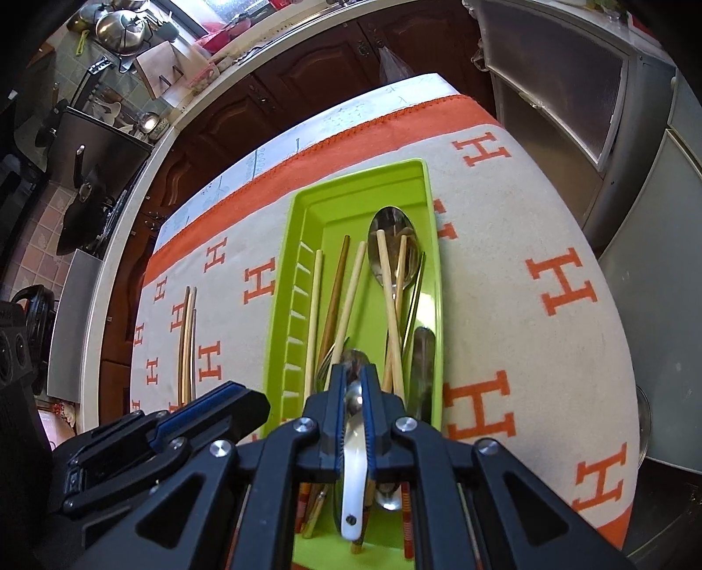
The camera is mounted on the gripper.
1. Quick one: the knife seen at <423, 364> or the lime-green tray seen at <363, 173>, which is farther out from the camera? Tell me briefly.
The lime-green tray is further away.
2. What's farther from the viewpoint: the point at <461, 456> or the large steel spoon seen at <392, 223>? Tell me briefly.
The large steel spoon seen at <392, 223> is further.
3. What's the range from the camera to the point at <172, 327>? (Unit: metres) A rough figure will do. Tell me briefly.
I'd estimate 0.33 meters.
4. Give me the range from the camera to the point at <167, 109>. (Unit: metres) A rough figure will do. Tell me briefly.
It's 0.68 meters away.
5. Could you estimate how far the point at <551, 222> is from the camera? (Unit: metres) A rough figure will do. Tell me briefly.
It's 0.16 meters away.
